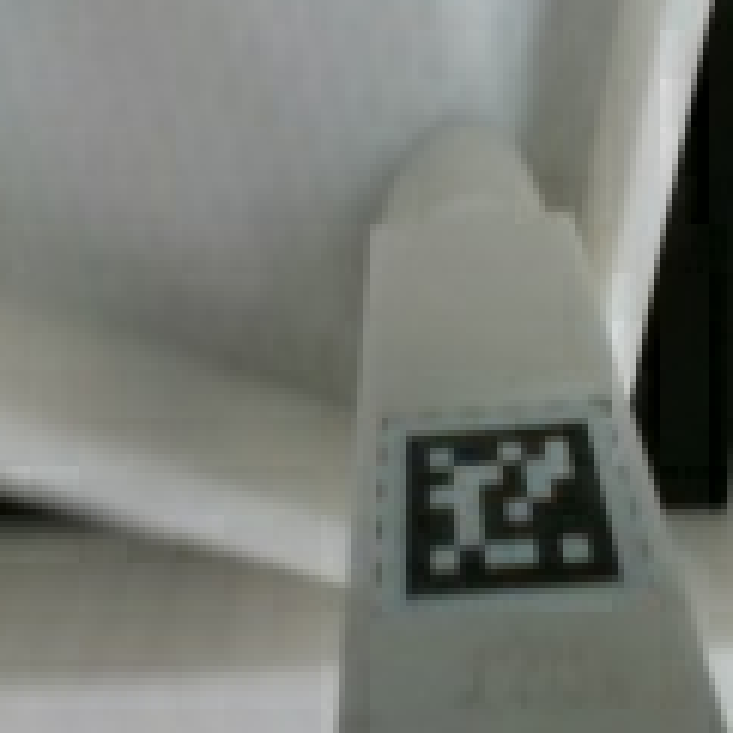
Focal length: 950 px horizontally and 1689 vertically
What depth would a depth sensor at the camera report for the spot at (9, 493)? A rough figure will do.
19 cm
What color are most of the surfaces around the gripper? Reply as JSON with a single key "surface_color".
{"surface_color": "off-white"}
Estimate the true distance between the spot seen at (154, 530) and the spot at (124, 63). A rough figure will do.
5 cm
is the camera less than 10 cm away from the spot at (681, 451)
no
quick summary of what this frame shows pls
A blurry close-up of a pale gripper finger with a black and white square marker on it, in front of plain whitish panels with dark areas at the edges.
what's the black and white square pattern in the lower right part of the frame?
A fiducial marker tag
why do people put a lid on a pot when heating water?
The lid traps heat and steam, so the water boils faster and uses less energy.
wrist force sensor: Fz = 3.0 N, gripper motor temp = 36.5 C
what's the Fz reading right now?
3.0 N
Distance of the spot seen at (154, 530) from the lens? A rough figure will do.
18 cm
